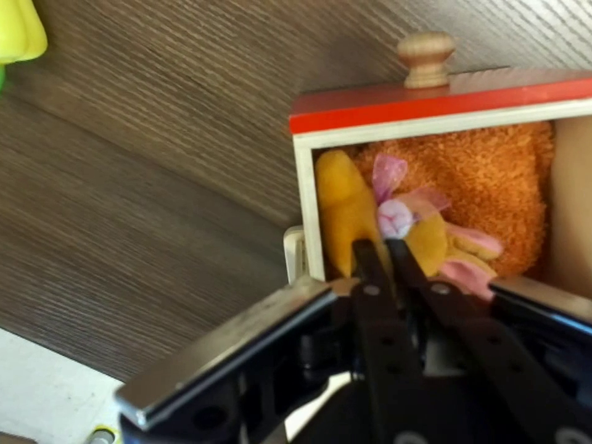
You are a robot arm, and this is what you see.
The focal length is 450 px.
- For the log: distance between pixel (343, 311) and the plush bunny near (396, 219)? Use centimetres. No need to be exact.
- 7cm
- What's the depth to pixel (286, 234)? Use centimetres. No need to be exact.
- 27cm
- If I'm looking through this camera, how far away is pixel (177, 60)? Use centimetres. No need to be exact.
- 23cm
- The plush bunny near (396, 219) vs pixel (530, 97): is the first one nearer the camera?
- no
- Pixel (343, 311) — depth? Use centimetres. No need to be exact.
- 12cm
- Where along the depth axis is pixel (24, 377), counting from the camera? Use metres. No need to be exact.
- 1.24m
